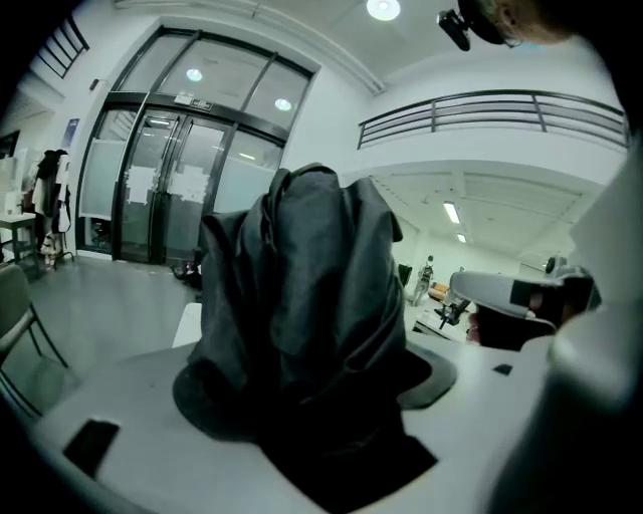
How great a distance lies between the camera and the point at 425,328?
1428 mm

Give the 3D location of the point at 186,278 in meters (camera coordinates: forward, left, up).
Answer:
(1.623, 1.793, -0.303)

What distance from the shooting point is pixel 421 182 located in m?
2.489

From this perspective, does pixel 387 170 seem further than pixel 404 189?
No

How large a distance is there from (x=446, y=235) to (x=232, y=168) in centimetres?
697.9

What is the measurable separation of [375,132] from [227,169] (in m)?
2.768

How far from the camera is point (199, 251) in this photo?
114.1 centimetres

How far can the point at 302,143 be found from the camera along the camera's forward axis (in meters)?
2.252

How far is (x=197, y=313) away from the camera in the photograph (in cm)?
42.7

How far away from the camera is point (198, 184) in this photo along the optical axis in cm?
181.6

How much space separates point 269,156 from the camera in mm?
2288

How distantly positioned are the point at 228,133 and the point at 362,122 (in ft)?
8.508

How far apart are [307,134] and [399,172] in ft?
5.538

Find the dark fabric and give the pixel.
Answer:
(302, 311)

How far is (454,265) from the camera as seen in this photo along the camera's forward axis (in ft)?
15.182

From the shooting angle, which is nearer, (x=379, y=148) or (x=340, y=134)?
(x=379, y=148)

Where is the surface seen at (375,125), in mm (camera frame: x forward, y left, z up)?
(2349, -1073, 2569)

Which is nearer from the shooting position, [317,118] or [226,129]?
[226,129]
